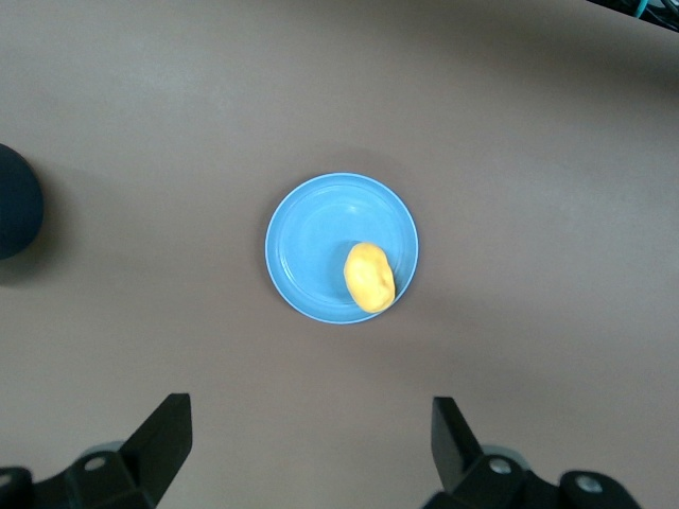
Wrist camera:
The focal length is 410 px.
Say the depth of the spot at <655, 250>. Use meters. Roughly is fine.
In this image, the depth of the spot at <655, 250> is roughly 0.57 meters.
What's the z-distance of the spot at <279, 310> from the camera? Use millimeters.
The spot at <279, 310> lies at roughly 566 millimeters from the camera.
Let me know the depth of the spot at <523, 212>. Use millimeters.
The spot at <523, 212> appears at a camera distance of 553 millimeters.
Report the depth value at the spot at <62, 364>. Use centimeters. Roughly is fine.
The distance from the camera to the spot at <62, 364> is 57 centimeters.
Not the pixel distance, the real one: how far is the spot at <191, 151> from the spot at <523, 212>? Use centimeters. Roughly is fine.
The estimated distance from the spot at <523, 212> to the spot at <191, 151> is 45 centimeters.
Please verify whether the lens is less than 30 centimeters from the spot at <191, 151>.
No.
